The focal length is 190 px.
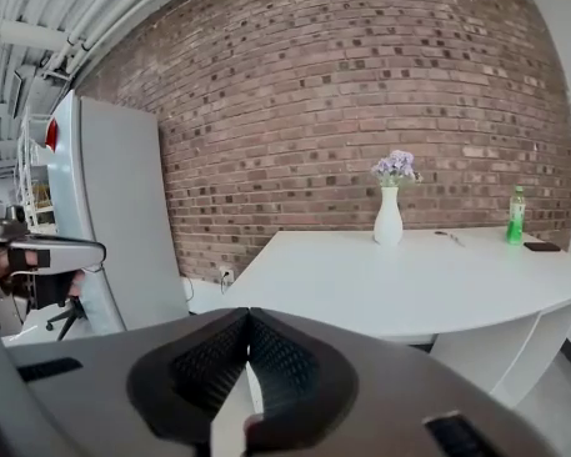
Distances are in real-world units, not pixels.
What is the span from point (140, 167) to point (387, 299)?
1.203 meters

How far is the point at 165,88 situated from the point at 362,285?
148.7 centimetres

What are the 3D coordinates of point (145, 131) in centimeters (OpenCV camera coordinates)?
(-79.5, -56.2, 81.1)

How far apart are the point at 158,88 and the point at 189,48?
13.66 inches

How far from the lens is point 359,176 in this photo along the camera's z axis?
808mm

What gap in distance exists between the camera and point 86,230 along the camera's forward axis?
54.1 cm

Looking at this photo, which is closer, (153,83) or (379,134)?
(379,134)

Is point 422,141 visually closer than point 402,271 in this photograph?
No

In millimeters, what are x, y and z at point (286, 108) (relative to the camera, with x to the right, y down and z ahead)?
(21, -568, 788)

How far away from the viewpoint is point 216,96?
835mm

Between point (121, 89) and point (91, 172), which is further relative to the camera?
point (121, 89)

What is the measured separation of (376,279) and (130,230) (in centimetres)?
108.5

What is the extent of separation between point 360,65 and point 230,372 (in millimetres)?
1060

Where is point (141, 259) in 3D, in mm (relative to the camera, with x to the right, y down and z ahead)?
(-785, 183, 845)

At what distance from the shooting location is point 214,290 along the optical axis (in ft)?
3.877

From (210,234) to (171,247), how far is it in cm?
30.2

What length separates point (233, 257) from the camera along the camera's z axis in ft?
3.546

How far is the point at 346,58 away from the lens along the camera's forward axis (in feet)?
2.168

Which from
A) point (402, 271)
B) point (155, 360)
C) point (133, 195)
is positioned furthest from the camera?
point (133, 195)

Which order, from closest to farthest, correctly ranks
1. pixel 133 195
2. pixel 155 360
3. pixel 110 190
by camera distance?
pixel 155 360
pixel 110 190
pixel 133 195

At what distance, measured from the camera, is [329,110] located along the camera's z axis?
754mm

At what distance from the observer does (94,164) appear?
0.549m

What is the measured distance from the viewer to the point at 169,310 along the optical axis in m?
1.044
